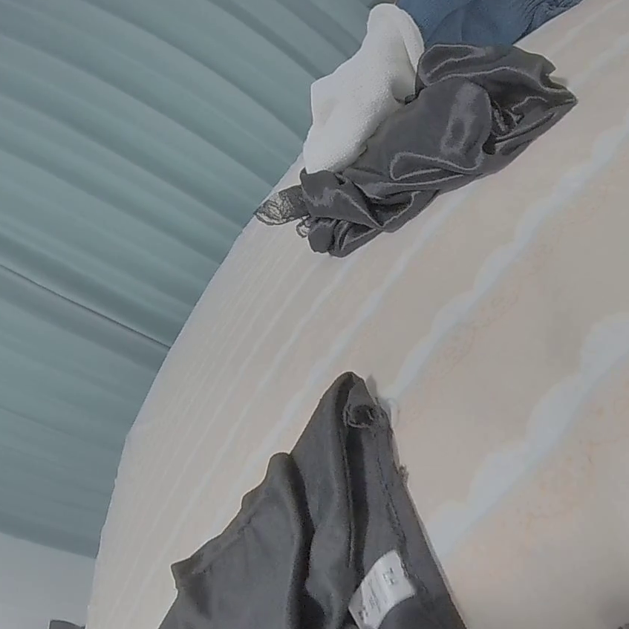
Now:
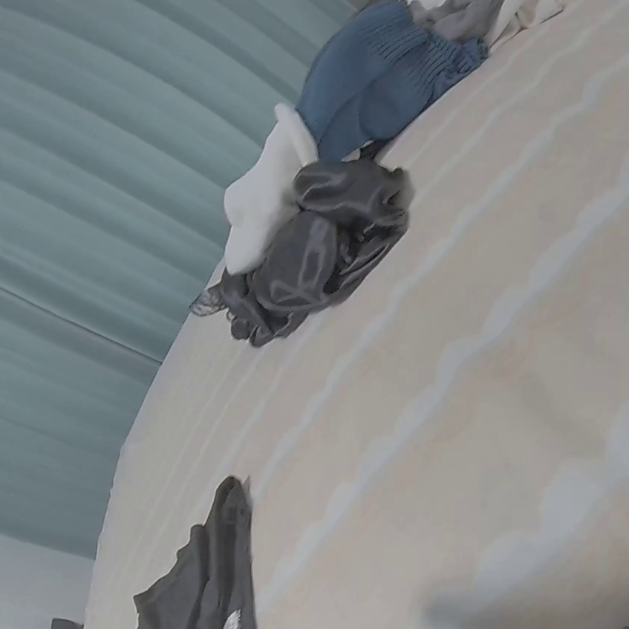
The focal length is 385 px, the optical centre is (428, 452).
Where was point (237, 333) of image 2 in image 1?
[316, 242]
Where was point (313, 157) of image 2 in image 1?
[423, 52]
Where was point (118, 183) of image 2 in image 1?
[130, 155]
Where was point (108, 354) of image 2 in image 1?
[113, 338]
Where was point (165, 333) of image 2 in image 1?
[173, 312]
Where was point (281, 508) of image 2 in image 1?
[468, 386]
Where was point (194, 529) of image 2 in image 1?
[275, 461]
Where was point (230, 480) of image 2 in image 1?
[347, 378]
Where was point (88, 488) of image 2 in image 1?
[89, 481]
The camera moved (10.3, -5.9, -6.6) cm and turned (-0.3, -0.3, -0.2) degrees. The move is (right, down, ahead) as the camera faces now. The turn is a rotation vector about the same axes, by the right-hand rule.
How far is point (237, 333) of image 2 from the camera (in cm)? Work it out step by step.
Match in image 1: (316, 242)
Lens distortion: too large to triangulate
Depth ≈ 36.2 cm
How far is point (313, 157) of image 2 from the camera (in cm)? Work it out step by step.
Match in image 1: (423, 52)
Lens distortion: too large to triangulate
Depth ≈ 28.8 cm
